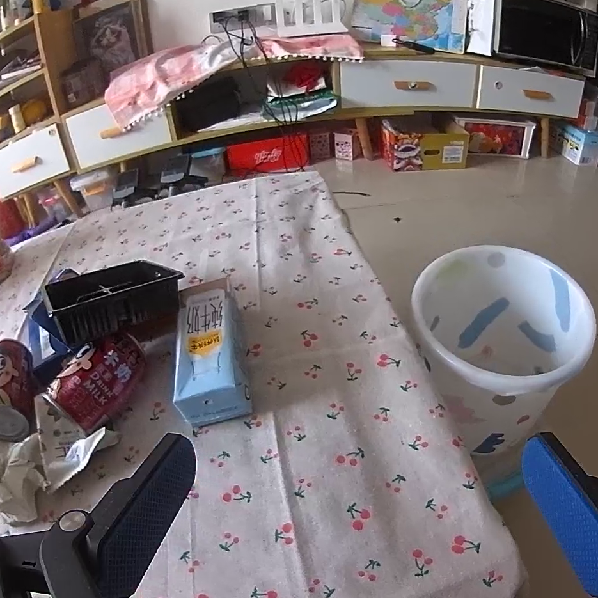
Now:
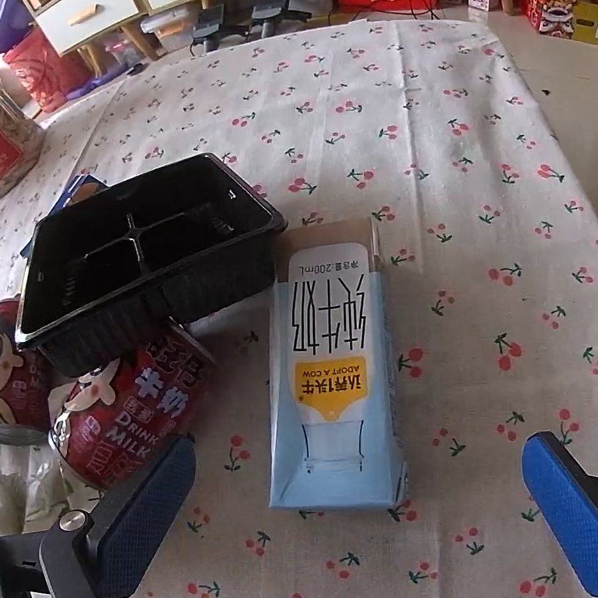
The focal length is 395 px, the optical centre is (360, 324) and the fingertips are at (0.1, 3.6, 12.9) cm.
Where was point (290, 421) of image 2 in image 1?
[184, 362]
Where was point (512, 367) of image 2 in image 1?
[312, 345]
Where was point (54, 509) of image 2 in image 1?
[31, 462]
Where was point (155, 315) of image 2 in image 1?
[119, 317]
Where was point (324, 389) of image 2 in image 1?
[202, 345]
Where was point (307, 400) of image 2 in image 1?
[193, 351]
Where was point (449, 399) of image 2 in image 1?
[276, 364]
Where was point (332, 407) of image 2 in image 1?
[205, 351]
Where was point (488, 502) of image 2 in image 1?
[304, 411]
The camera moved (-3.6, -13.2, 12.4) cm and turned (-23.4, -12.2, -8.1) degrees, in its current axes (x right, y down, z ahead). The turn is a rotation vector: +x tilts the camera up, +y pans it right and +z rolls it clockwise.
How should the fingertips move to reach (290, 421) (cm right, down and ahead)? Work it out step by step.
Same point in image 1: (184, 362)
Lens distortion: large, but it mostly cancels out here
Corrected for the turn = (184, 362) rotated by (23.4, 12.2, 8.1) degrees = (279, 180)
Parallax in y = 180 − 421 = -241 px
Pixels from centre = 180 − 324 = -144 px
Depth = (focal length × move down − pixels from centre × move ahead) ÷ parallax = (395 × (-13.2) − (-144) × 12.4) ÷ (-241) = (-5214 − (-1785.6)) ÷ (-241) = -3428.4 ÷ (-241) = 14.2 cm
Right of the camera = (x − centre x) × depth ÷ focal length = (290 − 360) × 14.2 ÷ 395 = -2.5 cm
Down from the camera = (y − centre y) × depth ÷ focal length = (421 − 324) × 14.2 ÷ 395 = 3.5 cm
From the fingertips = (right, down, depth) − fingertips = (-2.5, 3.5, 14.2) − (0.1, 3.6, 12.9) = (-2.6, -0.1, 1.3) cm
Would the fingertips close on that exact spot? maybe
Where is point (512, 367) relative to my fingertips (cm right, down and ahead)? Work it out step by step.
Same point in image 1: (312, 345)
Lens distortion: small
Corrected for the turn = (312, 345) rotated by (23.4, 12.2, 8.1) degrees = (406, 176)
Parallax in y = 176 − 367 = -191 px
Pixels from centre = 176 − 324 = -148 px
Depth = (focal length × move down − pixels from centre × move ahead) ÷ parallax = (395 × (-13.2) − (-148) × 12.4) ÷ (-191) = (-5214 − (-1835.2)) ÷ (-191) = -3378.8 ÷ (-191) = 17.7 cm
Right of the camera ≈ 7.2 cm
Down from the camera ≈ 2.0 cm
From the fingertips = (right, down, depth) − fingertips = (7.2, 2.0, 17.7) − (0.1, 3.6, 12.9) = (7.1, -1.6, 4.8) cm
Would the fingertips close on that exact spot? no
